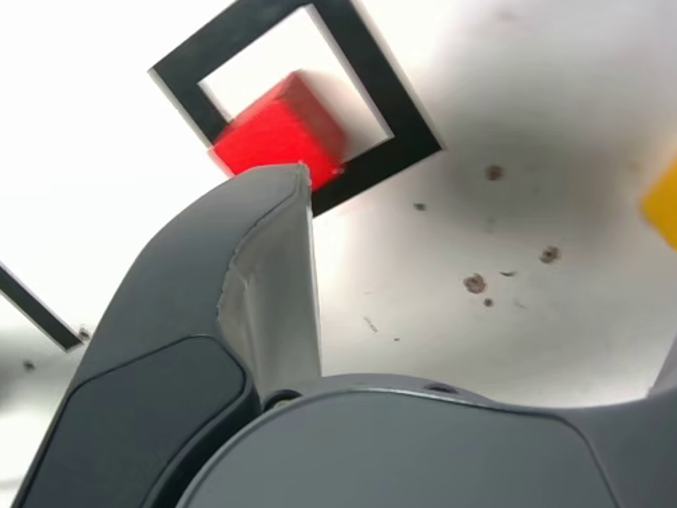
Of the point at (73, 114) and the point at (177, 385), the point at (177, 385) is higher.
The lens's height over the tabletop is 0.23 meters.
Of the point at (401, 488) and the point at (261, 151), the point at (261, 151) is lower.
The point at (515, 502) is 0.20 meters above the tabletop.
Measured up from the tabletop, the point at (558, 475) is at 0.20 meters.
